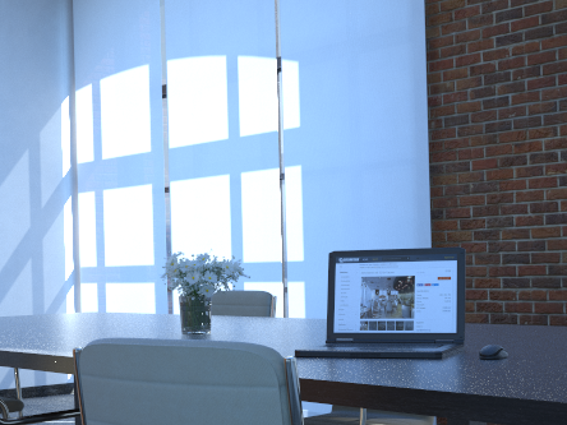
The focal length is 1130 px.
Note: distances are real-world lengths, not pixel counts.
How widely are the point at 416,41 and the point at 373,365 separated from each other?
13.9 feet

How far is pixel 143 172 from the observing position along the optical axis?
8701 mm

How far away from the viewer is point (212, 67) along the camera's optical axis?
26.5 ft

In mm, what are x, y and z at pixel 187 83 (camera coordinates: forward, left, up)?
(8308, 709, 944)

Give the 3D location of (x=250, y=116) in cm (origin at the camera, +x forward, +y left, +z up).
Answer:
(778, 23, 65)

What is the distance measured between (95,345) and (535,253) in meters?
4.33

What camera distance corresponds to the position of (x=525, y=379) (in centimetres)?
236

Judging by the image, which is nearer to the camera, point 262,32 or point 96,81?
point 262,32

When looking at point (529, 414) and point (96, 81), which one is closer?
point (529, 414)

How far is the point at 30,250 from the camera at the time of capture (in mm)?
9167

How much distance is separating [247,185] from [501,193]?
2.03 metres

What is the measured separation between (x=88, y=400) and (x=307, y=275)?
5133 mm

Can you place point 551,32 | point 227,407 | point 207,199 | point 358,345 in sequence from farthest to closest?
point 207,199 → point 551,32 → point 358,345 → point 227,407

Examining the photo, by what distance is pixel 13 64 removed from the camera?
916 cm

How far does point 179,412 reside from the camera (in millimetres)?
2085

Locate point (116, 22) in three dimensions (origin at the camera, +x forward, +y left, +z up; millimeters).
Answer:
(8980, 1326, 1513)

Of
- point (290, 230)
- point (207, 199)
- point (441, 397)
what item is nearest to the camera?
point (441, 397)

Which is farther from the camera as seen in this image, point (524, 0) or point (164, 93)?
point (164, 93)

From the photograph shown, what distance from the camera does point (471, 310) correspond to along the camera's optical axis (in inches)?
256

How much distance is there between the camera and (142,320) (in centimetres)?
514

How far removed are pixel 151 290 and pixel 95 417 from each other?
21.0 ft

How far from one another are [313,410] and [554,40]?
2748 mm

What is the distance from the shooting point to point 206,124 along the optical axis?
814 cm
